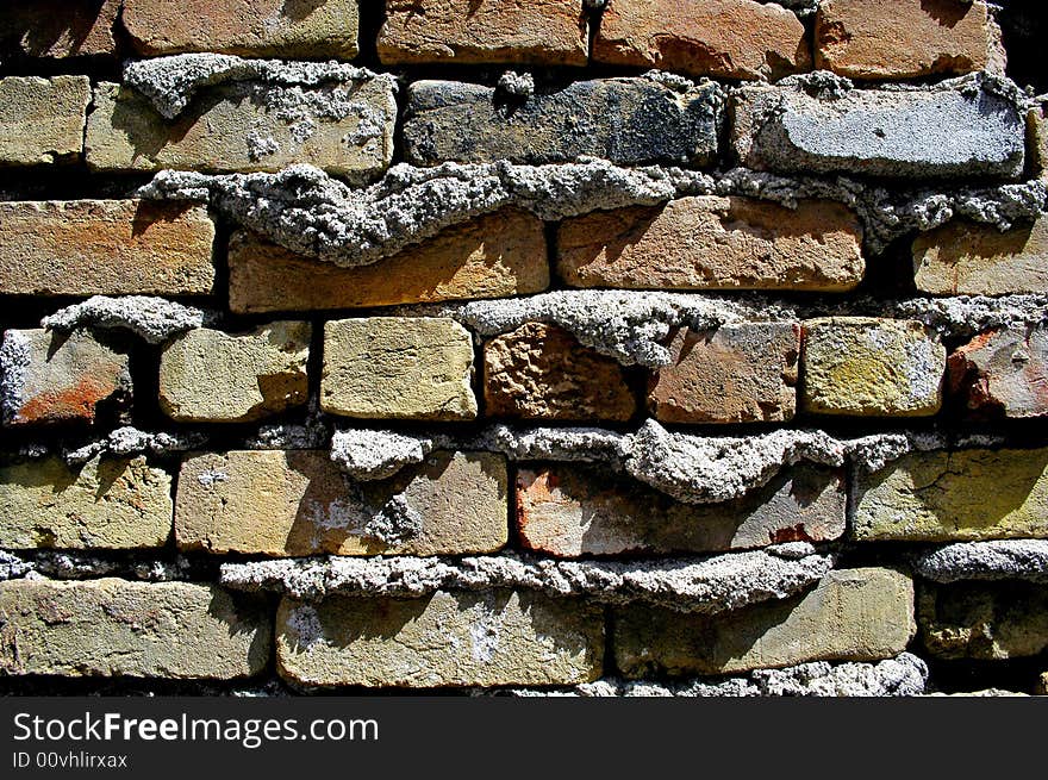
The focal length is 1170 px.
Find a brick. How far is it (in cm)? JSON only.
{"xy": [337, 505], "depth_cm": 78.5}
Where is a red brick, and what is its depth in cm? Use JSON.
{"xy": [553, 378], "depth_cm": 78.1}
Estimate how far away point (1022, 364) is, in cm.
79.6
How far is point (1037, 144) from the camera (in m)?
0.814
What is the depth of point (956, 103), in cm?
79.9
